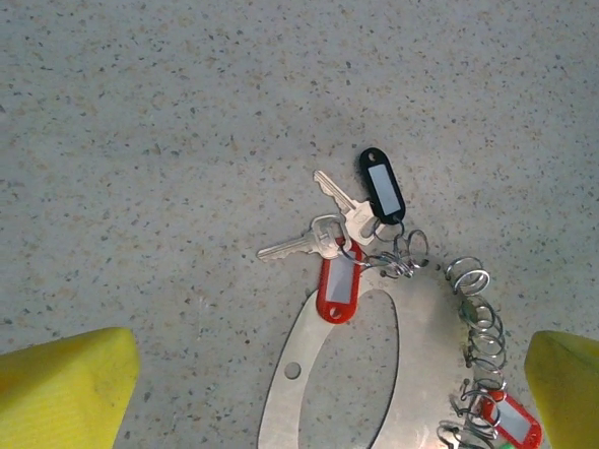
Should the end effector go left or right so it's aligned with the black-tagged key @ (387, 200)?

right

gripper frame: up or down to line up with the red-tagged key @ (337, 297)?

down

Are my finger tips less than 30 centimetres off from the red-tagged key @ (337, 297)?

yep

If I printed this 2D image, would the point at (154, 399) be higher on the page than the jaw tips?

nope

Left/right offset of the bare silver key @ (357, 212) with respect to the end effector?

right 1.6 centimetres

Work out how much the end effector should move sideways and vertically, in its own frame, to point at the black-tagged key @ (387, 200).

right 3.4 centimetres / down 3.4 centimetres

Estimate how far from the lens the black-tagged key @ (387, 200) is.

24.0 centimetres

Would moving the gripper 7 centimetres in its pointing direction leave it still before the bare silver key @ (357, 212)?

yep

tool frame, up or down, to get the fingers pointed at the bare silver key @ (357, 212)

down

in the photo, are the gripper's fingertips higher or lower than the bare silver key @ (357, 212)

lower

